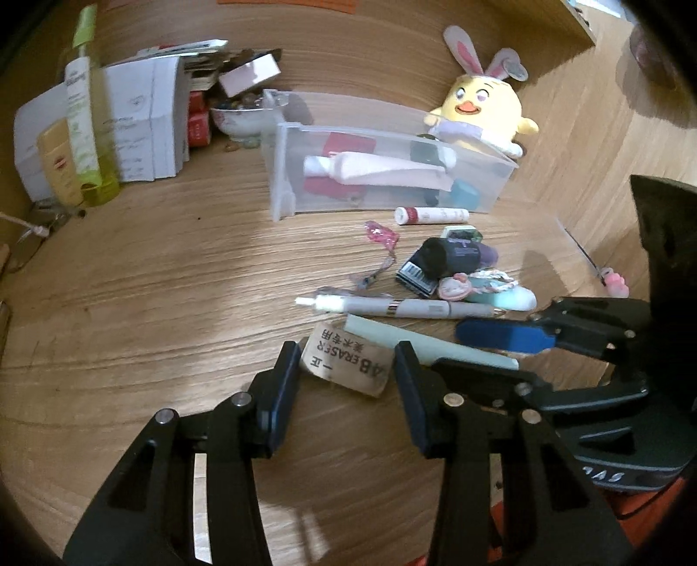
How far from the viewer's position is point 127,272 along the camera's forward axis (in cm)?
13.8

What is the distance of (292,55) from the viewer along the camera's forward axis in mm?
285

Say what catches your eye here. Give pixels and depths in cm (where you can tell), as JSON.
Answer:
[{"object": "green spray bottle", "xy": [85, 109]}, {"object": "clear plastic bin", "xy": [349, 131]}, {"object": "grey pen", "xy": [392, 307], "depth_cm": 15.2}, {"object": "yellow chick plush", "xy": [484, 105], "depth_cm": 32.2}, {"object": "small bowl", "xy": [238, 120], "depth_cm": 25.7}, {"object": "tan eraser", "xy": [346, 359], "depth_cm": 11.6}]

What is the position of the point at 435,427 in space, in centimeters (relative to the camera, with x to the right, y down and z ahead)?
(2.6, 4.4, 6.9)

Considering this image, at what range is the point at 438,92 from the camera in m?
0.41

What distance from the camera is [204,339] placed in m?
0.12

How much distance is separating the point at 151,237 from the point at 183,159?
5.50 inches

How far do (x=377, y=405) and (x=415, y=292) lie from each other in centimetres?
8.2

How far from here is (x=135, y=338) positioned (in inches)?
4.42

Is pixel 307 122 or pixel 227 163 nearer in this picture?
pixel 227 163

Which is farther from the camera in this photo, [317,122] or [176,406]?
[317,122]

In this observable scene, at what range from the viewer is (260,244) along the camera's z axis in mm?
179

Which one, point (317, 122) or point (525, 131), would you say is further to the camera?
point (525, 131)

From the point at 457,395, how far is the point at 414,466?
54mm

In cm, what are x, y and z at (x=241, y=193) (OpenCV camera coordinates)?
(-9.6, -7.9, 21.8)

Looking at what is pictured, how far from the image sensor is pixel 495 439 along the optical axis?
61mm

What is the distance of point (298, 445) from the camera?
0.10 metres

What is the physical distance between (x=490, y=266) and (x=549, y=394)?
0.440ft
